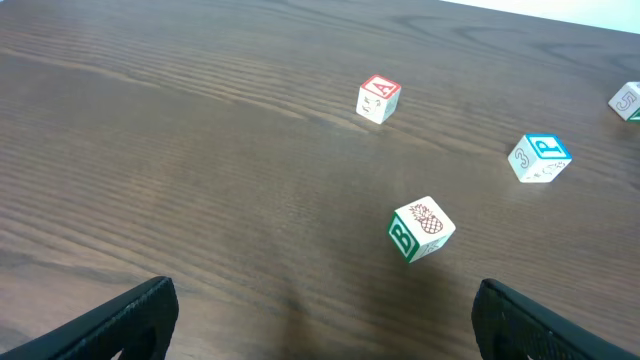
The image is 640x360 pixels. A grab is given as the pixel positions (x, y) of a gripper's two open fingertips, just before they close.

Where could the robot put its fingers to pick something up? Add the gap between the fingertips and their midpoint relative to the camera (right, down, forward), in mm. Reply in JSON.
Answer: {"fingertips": [[354, 94], [399, 118]], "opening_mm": 53, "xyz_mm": [53, -74, 322]}

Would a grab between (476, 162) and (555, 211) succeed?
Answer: No

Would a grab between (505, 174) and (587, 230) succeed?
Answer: No

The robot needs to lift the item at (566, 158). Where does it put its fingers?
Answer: [[490, 163], [573, 166]]

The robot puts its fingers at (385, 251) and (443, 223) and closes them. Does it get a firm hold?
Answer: Yes

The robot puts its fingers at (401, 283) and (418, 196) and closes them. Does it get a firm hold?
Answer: Yes

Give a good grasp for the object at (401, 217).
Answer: [[397, 201], [440, 276]]

